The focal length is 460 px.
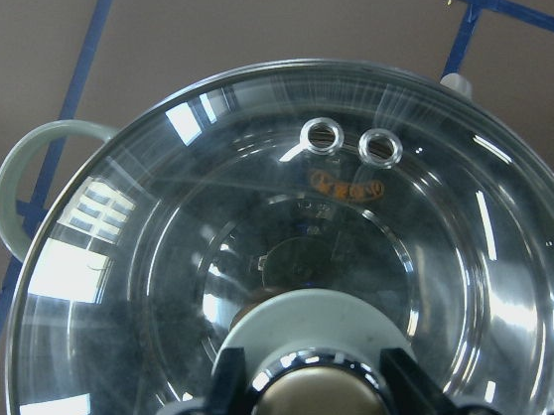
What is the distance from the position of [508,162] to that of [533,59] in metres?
0.16

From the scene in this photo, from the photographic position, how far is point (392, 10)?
30.8 cm

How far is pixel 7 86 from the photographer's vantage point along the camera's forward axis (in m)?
0.32

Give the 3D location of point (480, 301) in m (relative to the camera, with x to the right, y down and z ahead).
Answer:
(0.100, 0.046, 0.227)

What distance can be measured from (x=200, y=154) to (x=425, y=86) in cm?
10.3

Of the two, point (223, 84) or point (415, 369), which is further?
point (223, 84)

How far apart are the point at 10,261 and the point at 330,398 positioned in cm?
28.6

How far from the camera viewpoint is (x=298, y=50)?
311 mm

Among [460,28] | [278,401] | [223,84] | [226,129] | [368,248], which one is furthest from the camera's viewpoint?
[460,28]

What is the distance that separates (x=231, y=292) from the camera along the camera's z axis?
10.07 inches

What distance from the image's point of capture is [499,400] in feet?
0.69

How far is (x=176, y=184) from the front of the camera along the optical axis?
0.22m

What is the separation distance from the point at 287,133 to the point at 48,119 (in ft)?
0.65

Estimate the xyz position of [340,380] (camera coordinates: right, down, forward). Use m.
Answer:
(0.017, 0.047, 0.124)

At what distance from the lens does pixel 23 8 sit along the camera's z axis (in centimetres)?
31.8

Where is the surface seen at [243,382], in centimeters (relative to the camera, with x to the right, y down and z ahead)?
(-1.0, 5.3, 14.0)

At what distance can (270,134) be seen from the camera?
0.21 meters

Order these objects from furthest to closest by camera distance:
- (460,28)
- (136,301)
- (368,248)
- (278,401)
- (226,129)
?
(460,28)
(368,248)
(136,301)
(226,129)
(278,401)

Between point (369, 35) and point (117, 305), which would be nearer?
point (117, 305)

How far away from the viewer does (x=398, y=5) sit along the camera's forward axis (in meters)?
0.31

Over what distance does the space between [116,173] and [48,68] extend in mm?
171

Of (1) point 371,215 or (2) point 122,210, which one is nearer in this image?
(2) point 122,210

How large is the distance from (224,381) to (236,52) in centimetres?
24.0
